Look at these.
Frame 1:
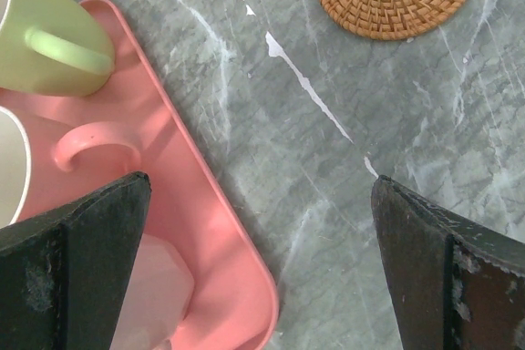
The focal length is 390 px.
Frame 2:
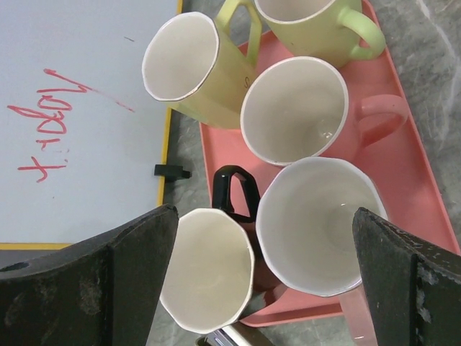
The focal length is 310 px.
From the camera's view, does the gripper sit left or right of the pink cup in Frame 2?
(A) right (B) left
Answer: (B)
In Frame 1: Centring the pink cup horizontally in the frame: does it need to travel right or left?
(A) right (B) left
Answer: (A)
